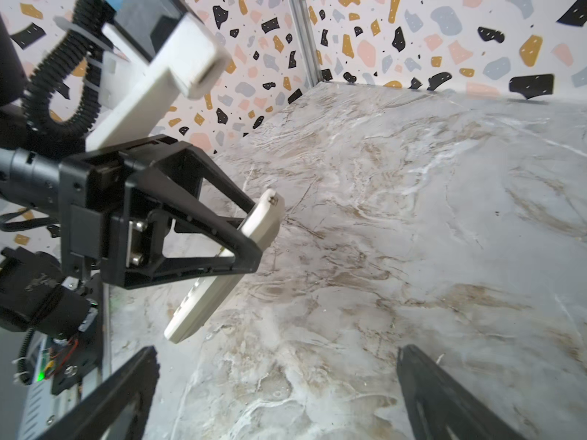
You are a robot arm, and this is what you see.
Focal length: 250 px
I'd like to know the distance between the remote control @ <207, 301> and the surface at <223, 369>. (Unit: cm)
15.3 cm
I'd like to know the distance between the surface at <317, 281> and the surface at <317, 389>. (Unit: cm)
10.9 cm
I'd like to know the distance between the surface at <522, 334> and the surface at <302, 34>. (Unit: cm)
78.4 cm
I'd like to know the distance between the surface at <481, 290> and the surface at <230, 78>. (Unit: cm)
69.6 cm
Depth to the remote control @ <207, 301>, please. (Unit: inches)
6.7 in
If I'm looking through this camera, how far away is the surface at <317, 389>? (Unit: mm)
239 mm
